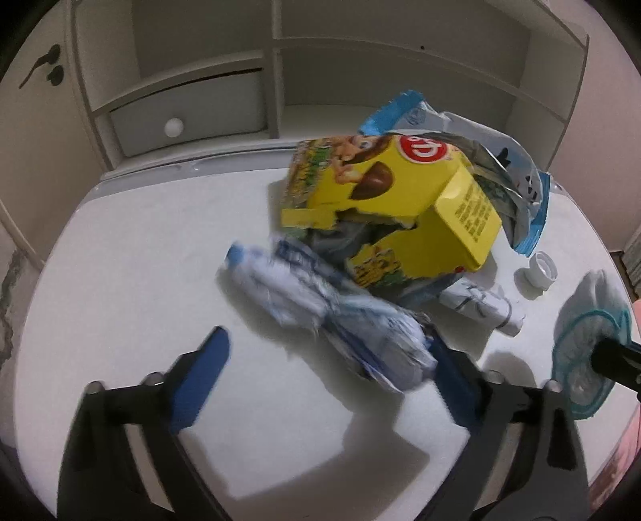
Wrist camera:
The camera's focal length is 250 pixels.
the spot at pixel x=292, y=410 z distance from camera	112 millimetres.
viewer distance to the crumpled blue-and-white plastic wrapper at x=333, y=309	119 millimetres.
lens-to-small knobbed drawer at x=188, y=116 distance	242 millimetres.
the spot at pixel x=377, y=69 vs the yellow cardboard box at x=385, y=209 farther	The spot at pixel x=377, y=69.
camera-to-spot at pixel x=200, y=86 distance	213 millimetres.
